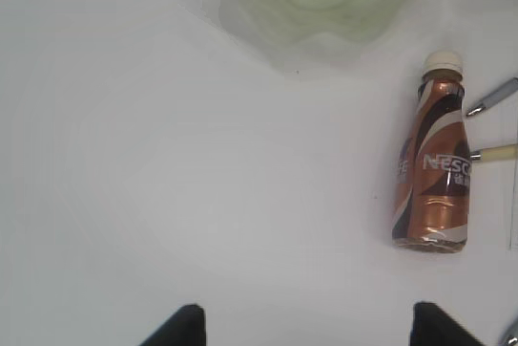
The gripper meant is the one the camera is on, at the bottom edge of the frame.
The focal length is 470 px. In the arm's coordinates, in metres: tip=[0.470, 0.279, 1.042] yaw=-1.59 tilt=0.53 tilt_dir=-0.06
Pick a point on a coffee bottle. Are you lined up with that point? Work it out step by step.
Coffee bottle: pixel (435, 162)
Spot straight below the gripper: (295, 305)
Offset right in the image ≈ 0.104 m
Offset up in the image ≈ 0.109 m
Image right, in the arm's axes = (cos(yaw), sin(yaw)) = (cos(-1.59), sin(-1.59)) = (-0.019, -1.000)
Image up, in the arm's axes = (-sin(yaw), cos(yaw)) = (1.000, -0.019)
Move = offset right × image right + offset up × image up = 0.104 × (-0.019, -1.000) + 0.109 × (1.000, -0.019) = (0.107, -0.106) m
New position = tip + move = (0.470, 0.279) + (0.107, -0.106) = (0.577, 0.173) m
Distance to move = √(0.107² + (-0.106)²) = 0.151 m
Lined up (within 0.02 m)? 0.151 ≥ 0.02, so no
